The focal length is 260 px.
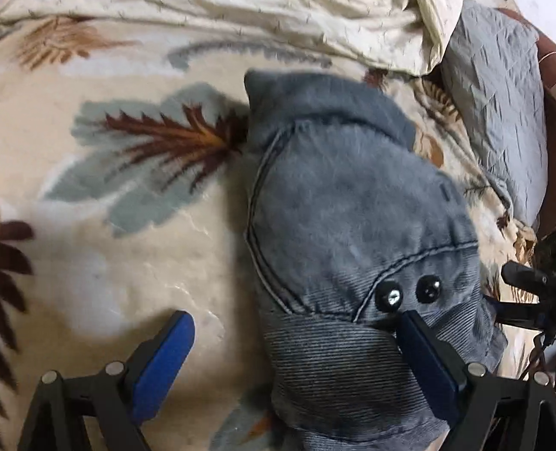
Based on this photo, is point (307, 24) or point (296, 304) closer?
point (296, 304)

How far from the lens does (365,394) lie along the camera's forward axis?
8.2 cm

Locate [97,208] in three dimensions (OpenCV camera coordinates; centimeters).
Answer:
(-9.4, -1.0, 11.4)

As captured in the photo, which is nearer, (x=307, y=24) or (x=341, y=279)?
(x=341, y=279)

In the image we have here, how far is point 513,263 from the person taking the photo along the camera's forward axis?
13.9cm

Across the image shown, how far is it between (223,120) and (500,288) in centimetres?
41.3

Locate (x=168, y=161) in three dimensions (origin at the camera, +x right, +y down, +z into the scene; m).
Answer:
(-0.067, -0.039, 0.148)

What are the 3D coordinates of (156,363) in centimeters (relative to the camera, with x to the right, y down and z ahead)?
(-4.2, 4.5, 7.3)

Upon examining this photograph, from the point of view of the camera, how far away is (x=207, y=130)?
0.573 ft

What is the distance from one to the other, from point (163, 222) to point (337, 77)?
12.9cm

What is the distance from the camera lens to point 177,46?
21.3 centimetres

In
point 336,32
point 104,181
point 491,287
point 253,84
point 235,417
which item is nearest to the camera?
point 235,417

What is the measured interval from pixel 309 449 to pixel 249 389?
41 mm

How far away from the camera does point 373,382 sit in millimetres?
84

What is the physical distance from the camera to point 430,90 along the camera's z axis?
0.48 meters

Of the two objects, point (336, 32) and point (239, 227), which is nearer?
point (239, 227)

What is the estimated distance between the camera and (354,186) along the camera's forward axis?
121mm

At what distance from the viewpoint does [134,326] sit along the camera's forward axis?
99 mm

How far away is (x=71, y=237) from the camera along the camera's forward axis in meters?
0.10

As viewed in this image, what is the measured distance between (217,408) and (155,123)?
0.17 meters

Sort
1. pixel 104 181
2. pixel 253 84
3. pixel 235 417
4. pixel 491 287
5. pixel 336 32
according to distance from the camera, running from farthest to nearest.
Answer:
pixel 336 32, pixel 491 287, pixel 253 84, pixel 104 181, pixel 235 417

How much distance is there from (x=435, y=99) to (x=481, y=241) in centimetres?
35.9

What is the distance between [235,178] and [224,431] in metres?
0.14
